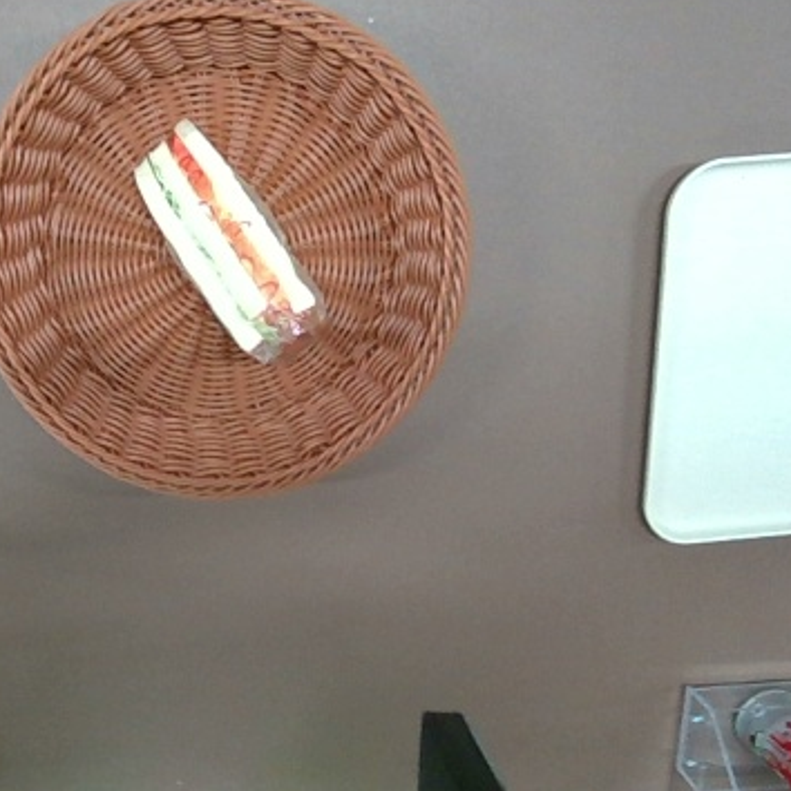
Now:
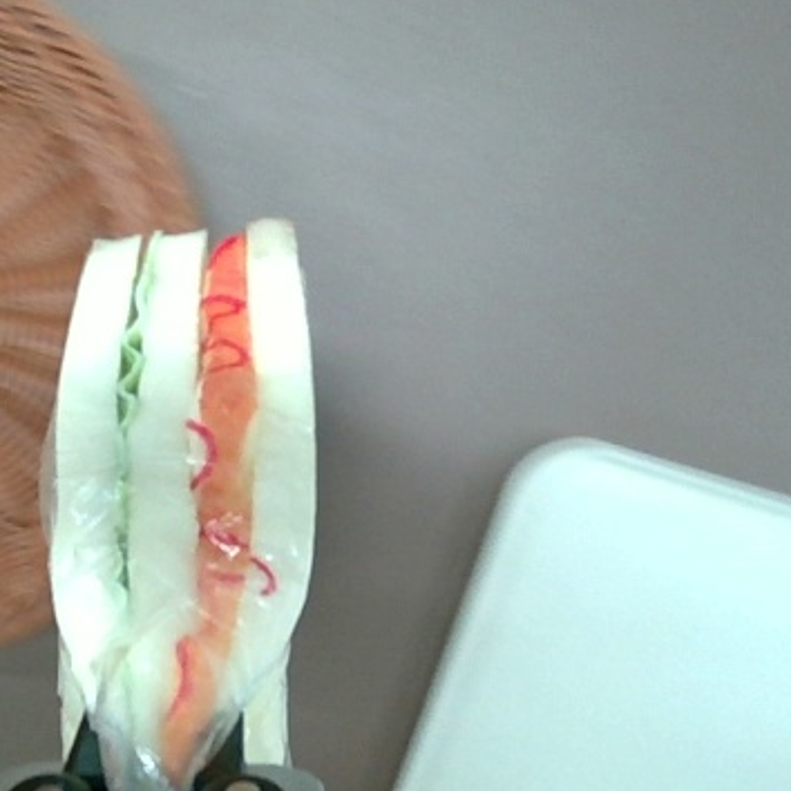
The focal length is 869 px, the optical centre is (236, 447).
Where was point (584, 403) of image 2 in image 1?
[699, 135]
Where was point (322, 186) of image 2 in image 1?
[480, 53]
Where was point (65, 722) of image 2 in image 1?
moved
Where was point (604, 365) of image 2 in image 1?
[705, 103]
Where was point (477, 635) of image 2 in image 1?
[672, 322]
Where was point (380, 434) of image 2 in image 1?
[567, 210]
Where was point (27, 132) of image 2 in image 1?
[276, 91]
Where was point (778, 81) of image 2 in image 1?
out of view
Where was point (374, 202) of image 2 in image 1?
[518, 50]
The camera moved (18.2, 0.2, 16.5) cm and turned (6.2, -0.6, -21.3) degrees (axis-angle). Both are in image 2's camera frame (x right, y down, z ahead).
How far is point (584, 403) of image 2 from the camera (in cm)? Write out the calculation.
Same point in image 1: (699, 135)
Lens distortion: small
Corrected for the turn = (699, 135) rotated by (-6.2, 0.6, 21.3) degrees = (764, 419)
Parallax in x = 764 - 584 = 180 px
Pixels from centre = 764 - 236 = 528 px
Depth = (focal length · move right - pixels from centre · move ahead) / parallax = (869 · 18.2 - 528 · 16.5) / 180 = (15815.8 - 8712) / 180 = 7103.8 / 180 = 39.5 cm
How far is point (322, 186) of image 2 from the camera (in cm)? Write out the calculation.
Same point in image 1: (480, 53)
Lens distortion: small
Corrected for the turn = (480, 53) rotated by (-6.2, 0.6, 21.3) degrees = (587, 270)
Parallax in x = 587 - 322 = 265 px
Pixels from centre = 587 - 236 = 351 px
Depth = (focal length · move right - pixels from centre · move ahead) / parallax = (869 · 18.2 - 351 · 16.5) / 265 = (15815.8 - 5791.5) / 265 = 10024.3 / 265 = 37.8 cm
